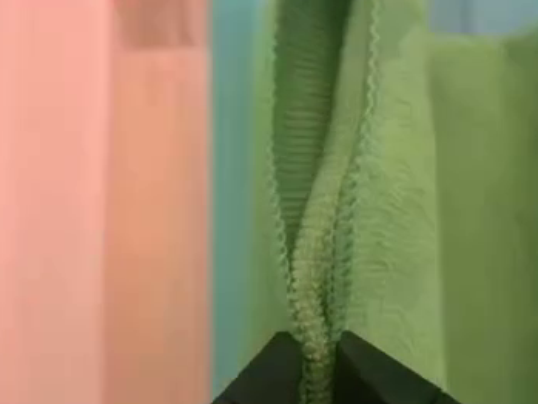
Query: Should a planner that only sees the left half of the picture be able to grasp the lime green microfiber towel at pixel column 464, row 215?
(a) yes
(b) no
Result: b
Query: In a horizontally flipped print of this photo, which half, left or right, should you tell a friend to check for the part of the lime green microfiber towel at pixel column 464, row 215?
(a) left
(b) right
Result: a
